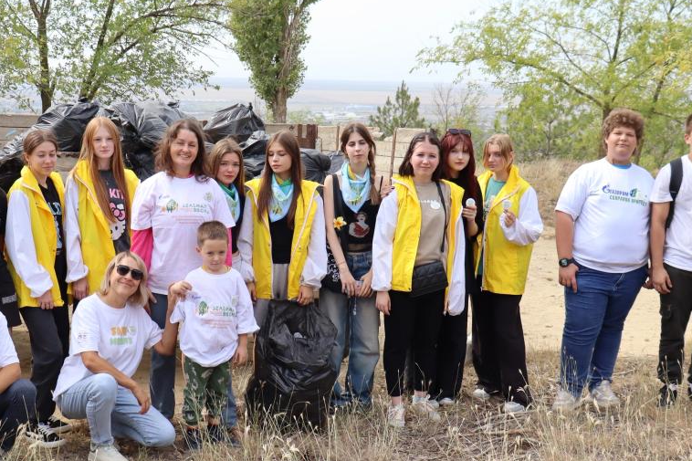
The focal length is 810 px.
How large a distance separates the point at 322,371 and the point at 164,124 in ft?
8.54

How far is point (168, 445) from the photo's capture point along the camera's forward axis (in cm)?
416

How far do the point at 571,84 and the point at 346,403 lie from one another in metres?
13.7

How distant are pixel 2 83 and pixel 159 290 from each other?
12.6 metres

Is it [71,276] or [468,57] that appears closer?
[71,276]

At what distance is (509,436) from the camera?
173 inches

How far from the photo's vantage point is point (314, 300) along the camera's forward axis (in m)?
4.51

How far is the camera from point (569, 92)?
55.9ft

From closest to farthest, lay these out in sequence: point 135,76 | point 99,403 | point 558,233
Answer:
point 99,403
point 558,233
point 135,76

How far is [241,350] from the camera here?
421 centimetres

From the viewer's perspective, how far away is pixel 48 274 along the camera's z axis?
163 inches

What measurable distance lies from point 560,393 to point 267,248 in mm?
1886

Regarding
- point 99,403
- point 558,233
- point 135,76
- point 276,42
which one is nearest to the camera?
point 99,403

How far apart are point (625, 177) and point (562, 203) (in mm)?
365

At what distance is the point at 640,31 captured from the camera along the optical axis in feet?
53.8

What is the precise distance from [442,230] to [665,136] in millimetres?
16833

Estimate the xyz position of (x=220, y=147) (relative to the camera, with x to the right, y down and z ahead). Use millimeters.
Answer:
(-699, -461, 4472)

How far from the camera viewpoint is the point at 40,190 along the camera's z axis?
163 inches

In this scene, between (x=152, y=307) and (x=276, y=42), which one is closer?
(x=152, y=307)

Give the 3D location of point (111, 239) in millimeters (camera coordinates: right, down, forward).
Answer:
(-1290, 50, 4378)

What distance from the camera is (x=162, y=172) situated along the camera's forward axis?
4.34 metres

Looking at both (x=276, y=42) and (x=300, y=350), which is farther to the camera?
(x=276, y=42)

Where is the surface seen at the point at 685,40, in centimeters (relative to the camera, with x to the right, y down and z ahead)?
(524, -294, 1310)
